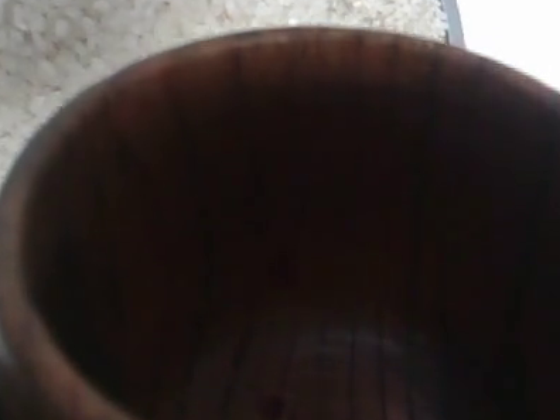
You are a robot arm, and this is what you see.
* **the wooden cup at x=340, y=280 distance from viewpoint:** 12.5 centimetres.
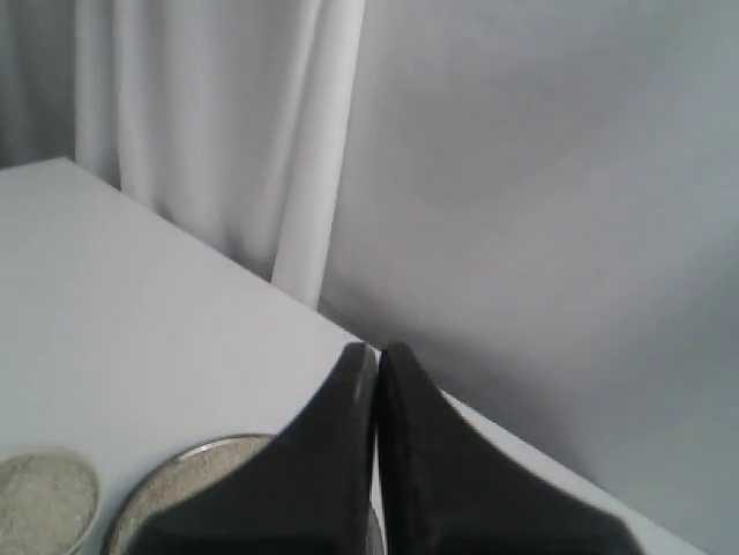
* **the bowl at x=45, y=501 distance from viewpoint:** 48.2 centimetres.
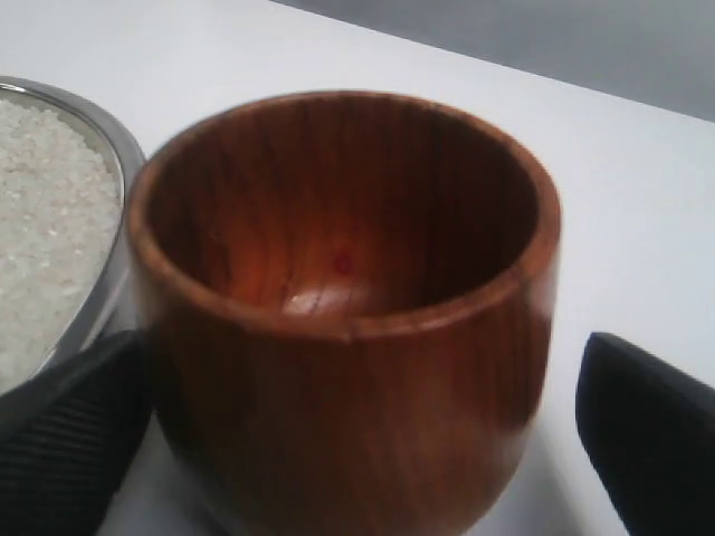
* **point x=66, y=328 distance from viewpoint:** 12.5 centimetres.
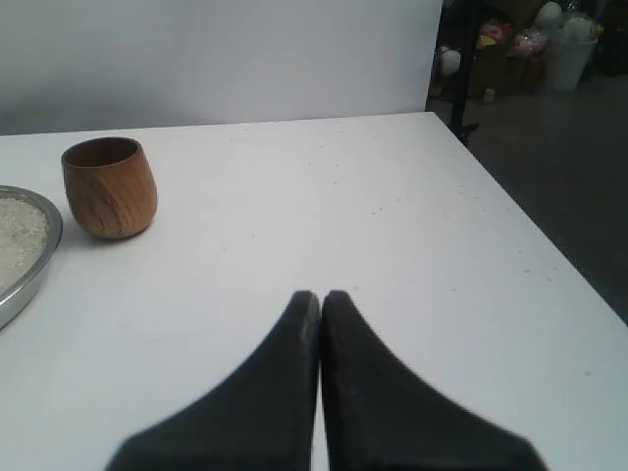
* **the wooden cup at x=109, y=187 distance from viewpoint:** 41.1 centimetres.
